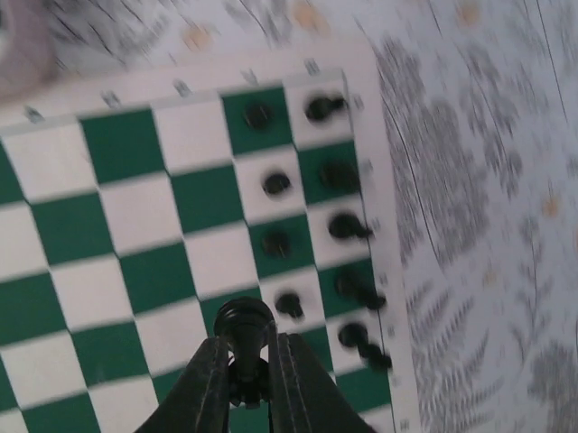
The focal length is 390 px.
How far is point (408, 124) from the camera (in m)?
0.239
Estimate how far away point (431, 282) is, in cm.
25.9
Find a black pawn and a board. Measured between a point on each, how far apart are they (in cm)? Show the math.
Black pawn: pixel (345, 225), depth ≈ 22.8 cm
Board: pixel (95, 214), depth ≈ 20.8 cm
Gap across the image ≈ 13.9 cm
Depth gap = 22.8 - 20.8 = 2.0 cm
Distance = √(gap across the image² + depth gap²) = √(13.9² + 2.0²) = 14.0 cm
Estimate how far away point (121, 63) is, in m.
0.201
